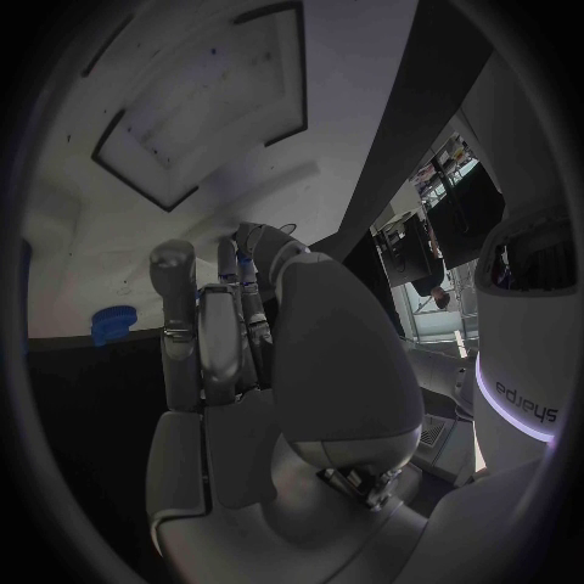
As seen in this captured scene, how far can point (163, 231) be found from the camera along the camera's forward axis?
0.089 metres

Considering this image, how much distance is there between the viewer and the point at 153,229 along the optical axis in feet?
0.267

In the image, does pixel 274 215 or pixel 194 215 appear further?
pixel 274 215

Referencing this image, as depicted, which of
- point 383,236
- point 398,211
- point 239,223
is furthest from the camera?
point 383,236

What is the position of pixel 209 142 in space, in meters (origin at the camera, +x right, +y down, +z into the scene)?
(-0.028, -0.042, 0.045)

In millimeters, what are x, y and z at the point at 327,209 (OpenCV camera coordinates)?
(45, -75, 175)

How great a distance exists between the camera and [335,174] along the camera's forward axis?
12.0cm

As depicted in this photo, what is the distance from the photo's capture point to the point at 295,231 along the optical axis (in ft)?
0.589

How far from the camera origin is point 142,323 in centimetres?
20.7

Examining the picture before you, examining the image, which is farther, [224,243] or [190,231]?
[224,243]

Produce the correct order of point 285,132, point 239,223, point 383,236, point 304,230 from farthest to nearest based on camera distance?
point 383,236, point 304,230, point 239,223, point 285,132

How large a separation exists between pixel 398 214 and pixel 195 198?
166.3 centimetres

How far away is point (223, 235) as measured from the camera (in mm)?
125

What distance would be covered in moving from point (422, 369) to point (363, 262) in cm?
130.7

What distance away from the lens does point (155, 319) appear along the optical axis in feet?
0.734

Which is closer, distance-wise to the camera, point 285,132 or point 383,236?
point 285,132

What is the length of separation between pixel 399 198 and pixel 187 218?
170.0cm

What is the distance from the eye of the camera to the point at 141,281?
4.57 inches

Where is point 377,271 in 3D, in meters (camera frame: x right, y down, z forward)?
(0.921, -0.161, 1.532)

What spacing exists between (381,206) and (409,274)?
1.599 m

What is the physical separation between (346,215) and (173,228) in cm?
21.8

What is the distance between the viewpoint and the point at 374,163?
0.127 m
